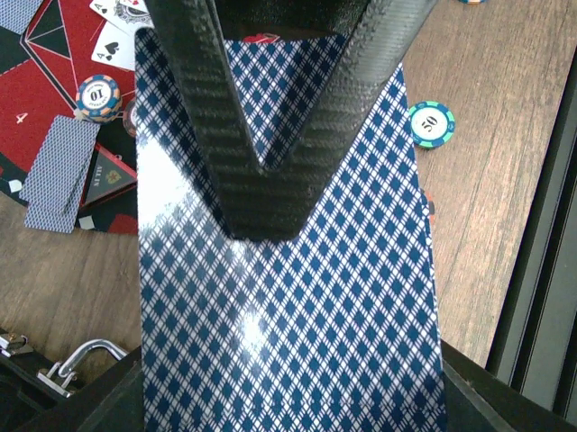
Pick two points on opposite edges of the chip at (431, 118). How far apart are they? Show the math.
Actual size ≈ 3.9 cm
Endpoints: (430, 101), (435, 147)
Size in pixels = √((435 - 430)² + (147 - 101)²) = 46 px
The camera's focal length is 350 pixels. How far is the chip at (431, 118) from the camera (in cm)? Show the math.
Distance from the camera = focal length × actual size / size in pixels = 350 × 3.9 / 46 = 29.7 cm
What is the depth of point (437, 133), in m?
0.281
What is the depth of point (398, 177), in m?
0.076
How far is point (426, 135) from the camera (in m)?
0.282
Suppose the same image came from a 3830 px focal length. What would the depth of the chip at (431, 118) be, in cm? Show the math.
Distance from the camera = focal length × actual size / size in pixels = 3830 × 3.9 / 46 = 324.7 cm
